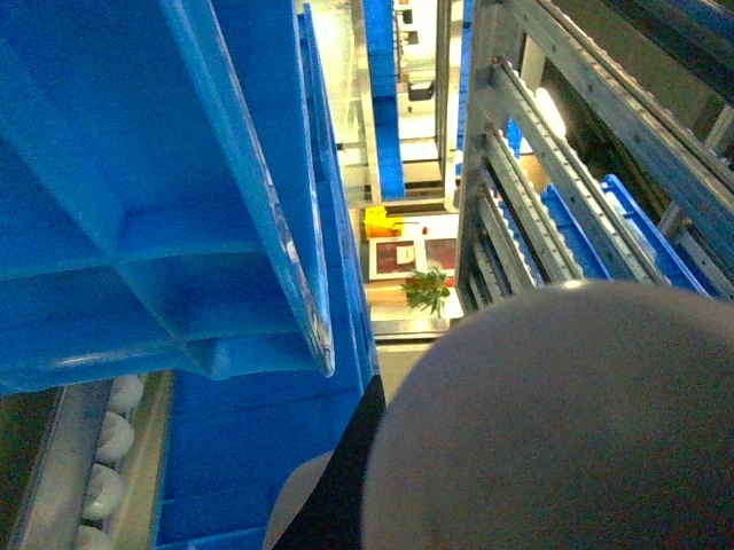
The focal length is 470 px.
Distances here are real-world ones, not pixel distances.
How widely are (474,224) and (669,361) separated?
1.20 meters

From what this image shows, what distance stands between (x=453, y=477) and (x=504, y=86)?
0.89 metres

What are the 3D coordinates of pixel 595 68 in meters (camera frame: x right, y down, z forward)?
(0.252, -0.255, 0.536)

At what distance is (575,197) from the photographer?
64.1 cm

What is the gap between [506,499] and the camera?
0.06m

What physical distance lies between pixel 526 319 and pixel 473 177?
107.2 cm

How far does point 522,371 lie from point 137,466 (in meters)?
0.37

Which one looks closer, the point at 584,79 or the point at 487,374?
the point at 487,374

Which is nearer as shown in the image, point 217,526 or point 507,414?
point 507,414

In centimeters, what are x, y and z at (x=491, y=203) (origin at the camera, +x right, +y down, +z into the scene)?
(26.8, -19.8, 110.6)

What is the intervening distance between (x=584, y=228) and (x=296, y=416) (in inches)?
18.26

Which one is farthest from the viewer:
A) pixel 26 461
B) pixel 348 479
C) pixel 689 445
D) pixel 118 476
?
pixel 118 476

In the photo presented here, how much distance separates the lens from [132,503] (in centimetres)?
32.9

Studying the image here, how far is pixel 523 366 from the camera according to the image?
0.06m

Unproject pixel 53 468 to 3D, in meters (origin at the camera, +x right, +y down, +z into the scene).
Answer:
(-0.184, 0.103, 0.260)

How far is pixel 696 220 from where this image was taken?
428 millimetres

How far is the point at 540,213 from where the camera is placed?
838mm

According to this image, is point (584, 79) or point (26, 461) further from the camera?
point (584, 79)

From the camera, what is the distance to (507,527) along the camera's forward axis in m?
0.06

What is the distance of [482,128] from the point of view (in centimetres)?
98.2

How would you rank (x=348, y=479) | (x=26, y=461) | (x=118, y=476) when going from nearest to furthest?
(x=348, y=479)
(x=26, y=461)
(x=118, y=476)

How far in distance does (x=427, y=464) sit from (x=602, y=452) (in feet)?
0.07

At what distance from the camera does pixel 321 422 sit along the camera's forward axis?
1.223 ft
